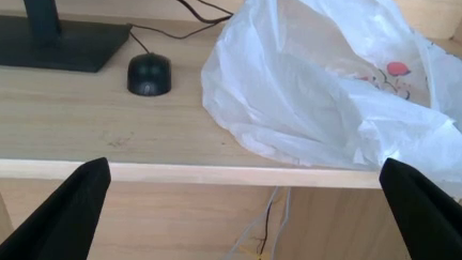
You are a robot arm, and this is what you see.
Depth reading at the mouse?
403 mm.
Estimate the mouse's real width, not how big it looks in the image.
It measures about 50 mm.
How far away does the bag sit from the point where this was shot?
Approximately 238 mm.
